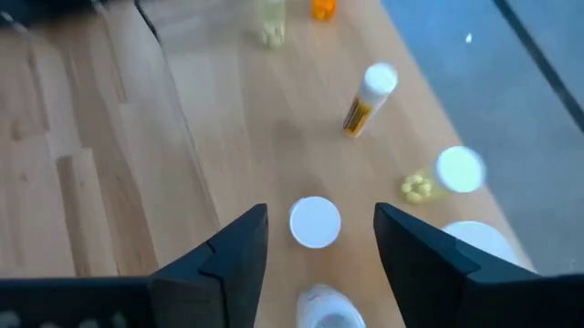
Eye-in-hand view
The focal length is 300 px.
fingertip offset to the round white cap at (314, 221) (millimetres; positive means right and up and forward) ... [-2, -24, 36]
